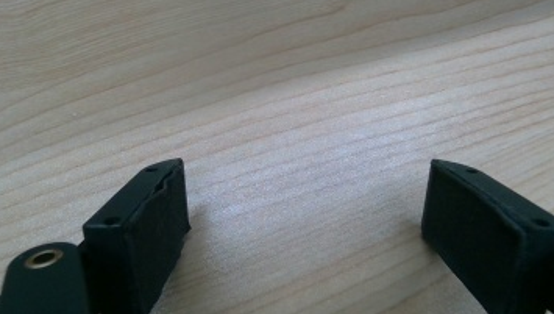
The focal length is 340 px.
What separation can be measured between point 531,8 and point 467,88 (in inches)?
2.53

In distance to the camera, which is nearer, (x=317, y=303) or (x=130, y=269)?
(x=130, y=269)

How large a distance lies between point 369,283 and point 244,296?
0.117 ft

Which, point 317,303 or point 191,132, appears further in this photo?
point 191,132

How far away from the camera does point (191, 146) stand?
0.119 metres

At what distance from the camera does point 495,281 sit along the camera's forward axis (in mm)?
67

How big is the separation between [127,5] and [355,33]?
10.5 cm

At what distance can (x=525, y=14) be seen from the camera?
0.155 m

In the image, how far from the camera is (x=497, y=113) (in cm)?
12.7

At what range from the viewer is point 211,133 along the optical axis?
12.1cm

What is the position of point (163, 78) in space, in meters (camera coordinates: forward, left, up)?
(0.134, 0.045, 0.031)

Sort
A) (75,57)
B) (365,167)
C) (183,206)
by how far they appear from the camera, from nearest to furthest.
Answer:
1. (183,206)
2. (365,167)
3. (75,57)

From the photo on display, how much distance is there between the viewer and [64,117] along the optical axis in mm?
124

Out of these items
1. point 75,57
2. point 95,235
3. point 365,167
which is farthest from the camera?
point 75,57

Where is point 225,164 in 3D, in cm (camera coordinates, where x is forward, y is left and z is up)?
(11.5, 1.8, -0.3)

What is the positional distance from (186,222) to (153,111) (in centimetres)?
4.8

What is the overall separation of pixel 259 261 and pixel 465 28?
5.27 inches

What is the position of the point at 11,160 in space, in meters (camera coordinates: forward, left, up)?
(0.115, 0.092, -0.001)

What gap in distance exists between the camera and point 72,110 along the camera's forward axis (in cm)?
12.6

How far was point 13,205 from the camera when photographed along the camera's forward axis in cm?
10.7

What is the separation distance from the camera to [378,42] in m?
0.145

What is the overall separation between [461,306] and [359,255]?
0.030m

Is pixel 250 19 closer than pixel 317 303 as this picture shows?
No
